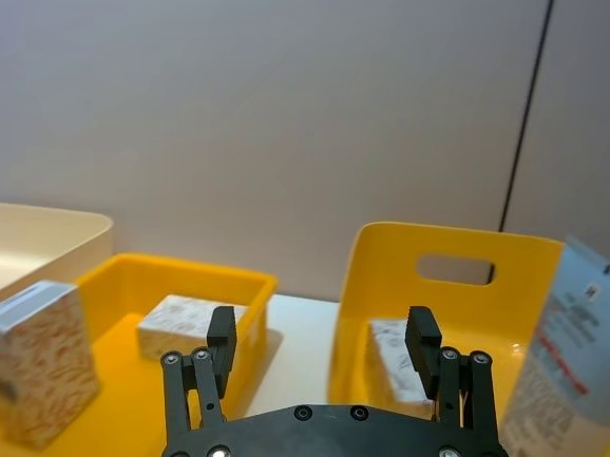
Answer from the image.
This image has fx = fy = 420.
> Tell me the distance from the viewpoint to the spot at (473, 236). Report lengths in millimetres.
From where the picture was taken, the spot at (473, 236) is about 411 millimetres away.
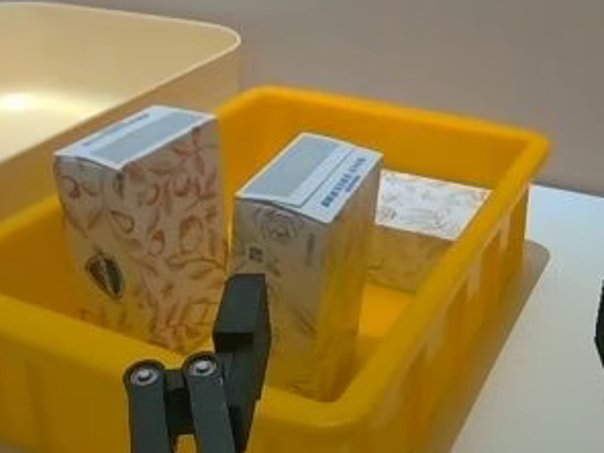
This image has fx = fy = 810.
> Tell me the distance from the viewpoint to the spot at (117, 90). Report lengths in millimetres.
From where the picture was taken, the spot at (117, 90) is about 626 millimetres away.
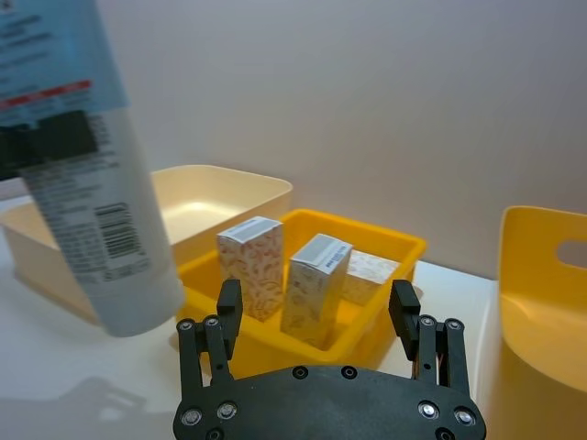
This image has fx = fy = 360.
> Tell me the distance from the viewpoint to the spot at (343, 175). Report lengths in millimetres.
From where the picture was taken, the spot at (343, 175) is about 550 millimetres away.
